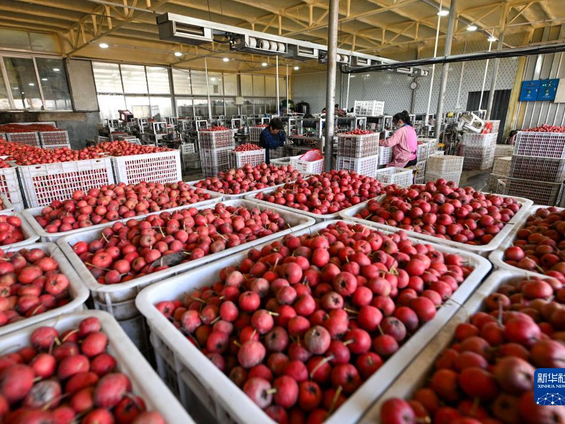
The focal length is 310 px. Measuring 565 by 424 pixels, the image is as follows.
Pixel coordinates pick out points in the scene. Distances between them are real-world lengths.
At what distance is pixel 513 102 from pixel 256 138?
1023cm

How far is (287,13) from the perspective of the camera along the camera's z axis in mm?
9654

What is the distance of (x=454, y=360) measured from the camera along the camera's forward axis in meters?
0.95

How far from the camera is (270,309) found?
4.05 feet

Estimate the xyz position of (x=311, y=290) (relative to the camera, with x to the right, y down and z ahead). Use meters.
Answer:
(0.12, 0.33, 1.33)

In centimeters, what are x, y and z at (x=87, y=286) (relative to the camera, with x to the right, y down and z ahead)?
(-88, 34, 139)

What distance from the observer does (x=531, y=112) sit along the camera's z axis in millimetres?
11899

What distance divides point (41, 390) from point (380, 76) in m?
17.4

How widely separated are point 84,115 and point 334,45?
454 inches

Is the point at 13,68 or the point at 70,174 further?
the point at 13,68

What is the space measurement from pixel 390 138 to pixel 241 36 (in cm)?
307

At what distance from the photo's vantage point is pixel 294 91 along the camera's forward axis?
20.2m

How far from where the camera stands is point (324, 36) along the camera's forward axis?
1302 cm

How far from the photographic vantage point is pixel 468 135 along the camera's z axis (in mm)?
8538

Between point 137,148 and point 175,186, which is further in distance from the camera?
point 137,148

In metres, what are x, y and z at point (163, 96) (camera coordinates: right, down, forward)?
(-5.76, -5.57, 14.90)

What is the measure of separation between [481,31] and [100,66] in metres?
14.5

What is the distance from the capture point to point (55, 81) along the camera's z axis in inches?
456

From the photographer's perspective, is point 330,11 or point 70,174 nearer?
point 70,174

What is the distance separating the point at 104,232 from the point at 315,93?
61.5 feet

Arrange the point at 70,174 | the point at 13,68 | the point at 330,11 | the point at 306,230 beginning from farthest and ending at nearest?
1. the point at 13,68
2. the point at 330,11
3. the point at 70,174
4. the point at 306,230

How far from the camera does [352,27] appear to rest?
11875mm

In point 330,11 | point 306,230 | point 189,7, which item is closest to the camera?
point 306,230
